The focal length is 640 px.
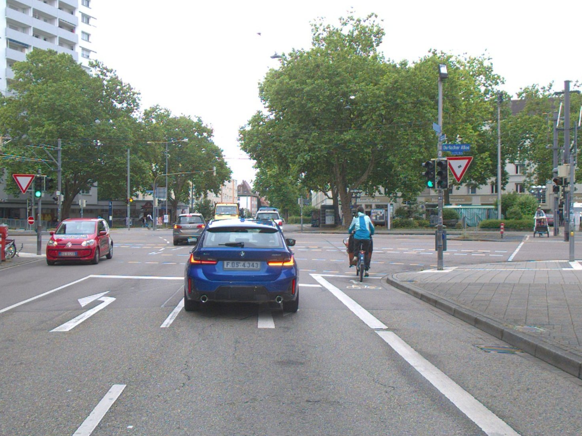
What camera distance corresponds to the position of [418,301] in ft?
39.4

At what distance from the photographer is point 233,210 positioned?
171 ft

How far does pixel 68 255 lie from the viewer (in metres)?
21.0

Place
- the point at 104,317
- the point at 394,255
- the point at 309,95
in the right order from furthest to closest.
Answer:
the point at 309,95 → the point at 394,255 → the point at 104,317

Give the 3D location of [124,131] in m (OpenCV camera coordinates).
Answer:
(-20.28, -10.05, 77.65)

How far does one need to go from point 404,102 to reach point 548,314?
166ft

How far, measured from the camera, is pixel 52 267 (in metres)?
20.1

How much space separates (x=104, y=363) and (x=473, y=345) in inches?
173

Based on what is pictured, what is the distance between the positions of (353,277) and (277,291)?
8.07 metres

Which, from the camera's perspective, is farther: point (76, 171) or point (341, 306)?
point (76, 171)

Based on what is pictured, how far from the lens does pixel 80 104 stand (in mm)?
75438

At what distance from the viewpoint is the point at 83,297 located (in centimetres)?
1237

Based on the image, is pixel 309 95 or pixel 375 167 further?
pixel 375 167

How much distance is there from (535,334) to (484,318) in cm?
133

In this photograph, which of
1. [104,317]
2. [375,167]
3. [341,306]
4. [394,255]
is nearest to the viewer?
[104,317]

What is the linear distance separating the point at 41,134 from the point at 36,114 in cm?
468

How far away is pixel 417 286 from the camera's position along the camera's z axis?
13.7m

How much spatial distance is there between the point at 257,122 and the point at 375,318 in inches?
2254

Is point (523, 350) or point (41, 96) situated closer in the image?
point (523, 350)

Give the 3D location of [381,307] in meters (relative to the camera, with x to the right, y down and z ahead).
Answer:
(1.56, 1.48, 11.25)

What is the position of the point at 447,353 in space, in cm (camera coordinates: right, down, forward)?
(182, 150, 754)

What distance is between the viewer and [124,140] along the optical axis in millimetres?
79212

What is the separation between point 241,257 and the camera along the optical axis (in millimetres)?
9308
